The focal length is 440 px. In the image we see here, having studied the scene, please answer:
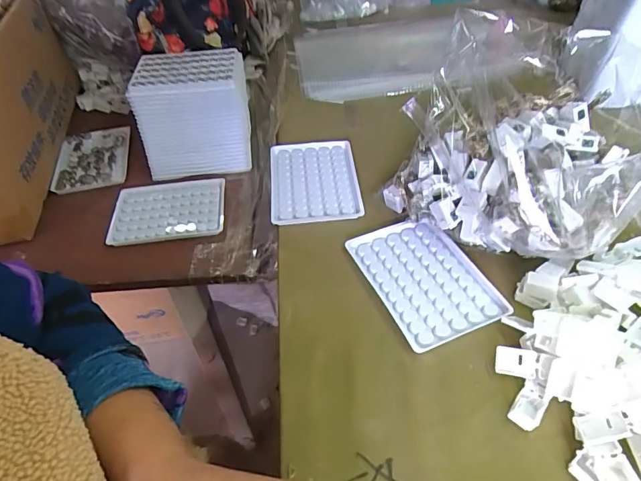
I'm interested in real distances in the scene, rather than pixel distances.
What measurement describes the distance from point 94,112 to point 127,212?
271mm

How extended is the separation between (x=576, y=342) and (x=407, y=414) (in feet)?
0.429

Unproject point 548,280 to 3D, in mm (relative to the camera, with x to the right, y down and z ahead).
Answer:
(187, 33, 365)

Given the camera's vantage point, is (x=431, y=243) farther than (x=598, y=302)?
Yes

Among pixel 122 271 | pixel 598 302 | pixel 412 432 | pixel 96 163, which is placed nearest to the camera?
pixel 412 432

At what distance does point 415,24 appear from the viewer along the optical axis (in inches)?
28.69

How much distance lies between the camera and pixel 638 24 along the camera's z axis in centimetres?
49.5

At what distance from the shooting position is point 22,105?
0.520 metres

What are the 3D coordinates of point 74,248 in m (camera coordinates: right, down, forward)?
(-0.272, 0.009, 0.490)

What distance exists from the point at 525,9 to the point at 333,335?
76.8 centimetres

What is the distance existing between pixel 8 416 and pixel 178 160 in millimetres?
381

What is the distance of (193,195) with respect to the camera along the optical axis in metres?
0.537

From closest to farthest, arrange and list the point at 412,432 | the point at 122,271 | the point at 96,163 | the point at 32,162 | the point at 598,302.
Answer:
the point at 412,432
the point at 598,302
the point at 122,271
the point at 32,162
the point at 96,163

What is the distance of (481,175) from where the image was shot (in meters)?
0.386

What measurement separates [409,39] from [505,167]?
434 mm

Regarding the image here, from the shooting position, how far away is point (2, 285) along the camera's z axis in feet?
1.022

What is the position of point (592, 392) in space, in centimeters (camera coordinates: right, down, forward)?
(18.4, 10.3, 30.0)

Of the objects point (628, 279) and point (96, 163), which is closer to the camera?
point (628, 279)

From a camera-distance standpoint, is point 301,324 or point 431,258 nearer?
point 301,324

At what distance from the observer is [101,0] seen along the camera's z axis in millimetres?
683

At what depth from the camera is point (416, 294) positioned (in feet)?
1.255

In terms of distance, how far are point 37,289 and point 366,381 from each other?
256 millimetres

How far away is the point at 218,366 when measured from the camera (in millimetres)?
736
